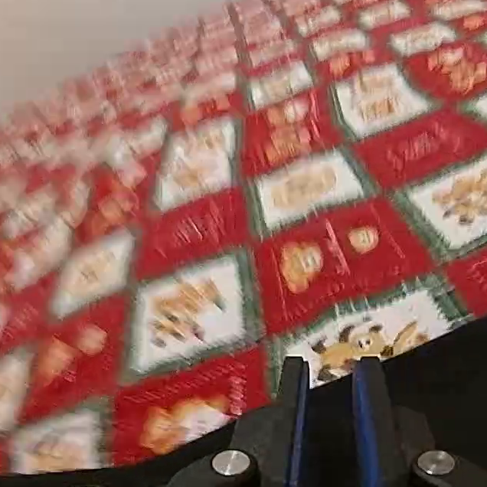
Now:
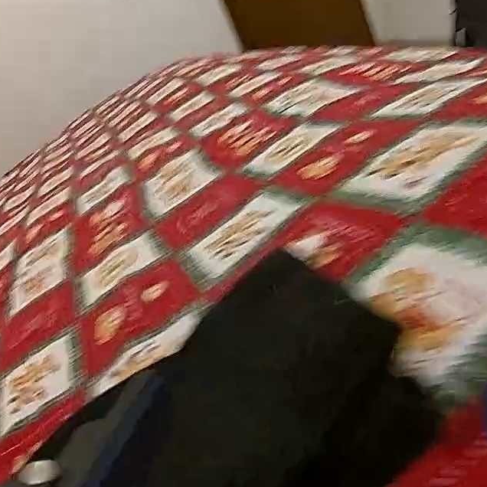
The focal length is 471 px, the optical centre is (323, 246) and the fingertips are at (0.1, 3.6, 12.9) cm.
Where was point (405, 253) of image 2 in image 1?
out of view
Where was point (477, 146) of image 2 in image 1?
out of view
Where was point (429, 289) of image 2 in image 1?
out of view
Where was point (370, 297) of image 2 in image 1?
out of view
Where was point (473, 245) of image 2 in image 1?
out of view
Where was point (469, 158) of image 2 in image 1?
out of view
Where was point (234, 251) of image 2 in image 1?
[477, 218]
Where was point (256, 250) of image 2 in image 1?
out of view
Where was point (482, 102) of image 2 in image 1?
out of view
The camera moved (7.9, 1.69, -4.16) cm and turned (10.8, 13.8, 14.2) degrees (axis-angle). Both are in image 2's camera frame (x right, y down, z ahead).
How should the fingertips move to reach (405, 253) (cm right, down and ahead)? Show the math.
Match in image 1: out of view, so can't triangulate
Estimated depth ~ 19.0 cm
Right of the camera = (x - centre x) * depth / focal length = (405 - 323) * 19.0 / 471 = 3.3 cm
Down from the camera = (y - centre y) * depth / focal length = (253 - 246) * 19.0 / 471 = 0.3 cm
From the fingertips = (right, down, depth) - fingertips = (3.3, 0.3, 19.0) - (0.1, 3.6, 12.9) = (3.2, -3.3, 6.1) cm
Would the fingertips close on that exact spot? no
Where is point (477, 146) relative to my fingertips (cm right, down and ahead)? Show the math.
Match in image 1: out of view, so can't triangulate
Estimated depth ~ 23.7 cm
Right of the camera ~ 8.2 cm
Down from the camera ~ -5.3 cm
From the fingertips = (right, down, depth) - fingertips = (8.2, -5.3, 23.7) - (0.1, 3.6, 12.9) = (8.1, -8.9, 10.8) cm
Would the fingertips close on that exact spot? no
